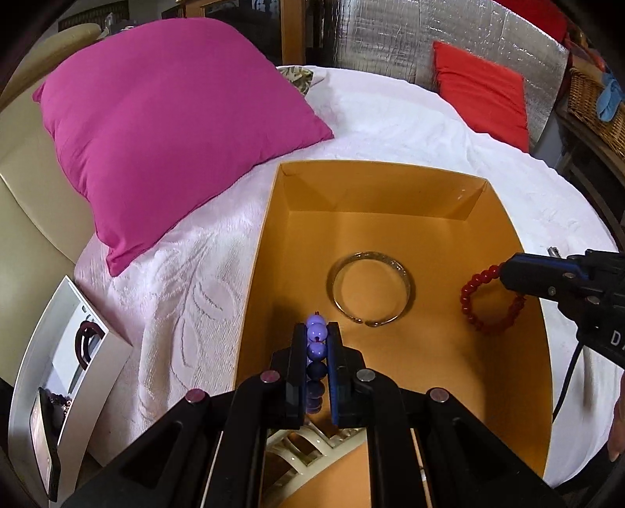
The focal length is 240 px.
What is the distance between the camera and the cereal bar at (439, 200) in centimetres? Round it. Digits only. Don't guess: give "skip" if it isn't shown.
skip
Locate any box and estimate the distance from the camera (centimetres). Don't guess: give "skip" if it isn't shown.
(386, 174), 19 centimeters
